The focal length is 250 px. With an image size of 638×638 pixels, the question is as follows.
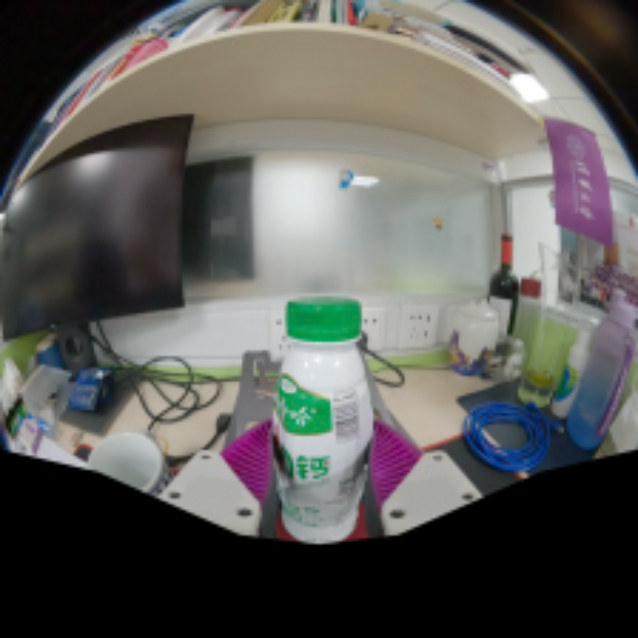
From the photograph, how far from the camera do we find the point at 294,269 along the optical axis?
16.75 inches

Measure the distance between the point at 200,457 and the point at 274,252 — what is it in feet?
1.212

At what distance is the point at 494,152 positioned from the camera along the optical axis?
0.336 metres

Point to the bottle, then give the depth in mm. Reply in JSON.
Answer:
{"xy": [323, 417], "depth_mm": 99}

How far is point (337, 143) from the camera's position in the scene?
36.5 cm

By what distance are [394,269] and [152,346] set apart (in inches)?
19.15

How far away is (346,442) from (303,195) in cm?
39.5

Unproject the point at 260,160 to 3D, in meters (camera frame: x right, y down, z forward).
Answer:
(-0.103, -0.270, 0.358)

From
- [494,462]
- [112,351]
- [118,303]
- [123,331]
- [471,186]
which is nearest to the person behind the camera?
[494,462]

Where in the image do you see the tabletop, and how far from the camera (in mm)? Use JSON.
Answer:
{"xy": [428, 414], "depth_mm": 331}

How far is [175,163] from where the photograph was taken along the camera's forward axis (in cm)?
27.0

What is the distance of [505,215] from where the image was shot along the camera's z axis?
41.2 centimetres

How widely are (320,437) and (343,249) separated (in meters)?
0.373

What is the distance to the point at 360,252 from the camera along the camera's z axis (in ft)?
1.423

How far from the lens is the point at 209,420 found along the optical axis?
12.66 inches

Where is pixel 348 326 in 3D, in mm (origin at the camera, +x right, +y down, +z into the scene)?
(12, 4, 103)

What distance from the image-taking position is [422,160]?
15.37 inches

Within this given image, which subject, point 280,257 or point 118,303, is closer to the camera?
point 118,303
